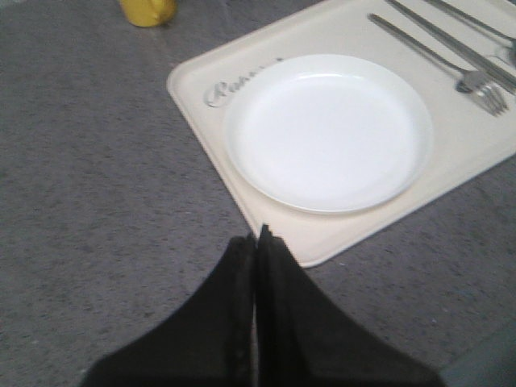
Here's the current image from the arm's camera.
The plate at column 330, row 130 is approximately 18.6 cm in width.
